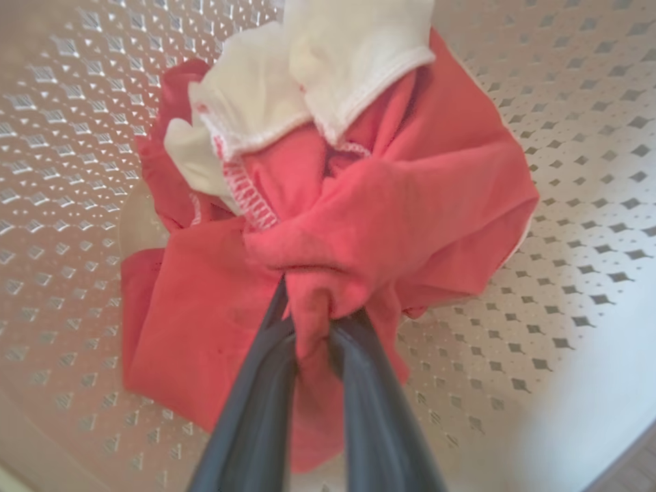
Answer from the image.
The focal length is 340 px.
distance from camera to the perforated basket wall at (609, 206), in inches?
6
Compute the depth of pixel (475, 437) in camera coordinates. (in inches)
6
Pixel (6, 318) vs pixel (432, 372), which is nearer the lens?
pixel (6, 318)
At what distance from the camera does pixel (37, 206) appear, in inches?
6
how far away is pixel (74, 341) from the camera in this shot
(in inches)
6
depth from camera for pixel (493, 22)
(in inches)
6
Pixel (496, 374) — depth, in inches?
6
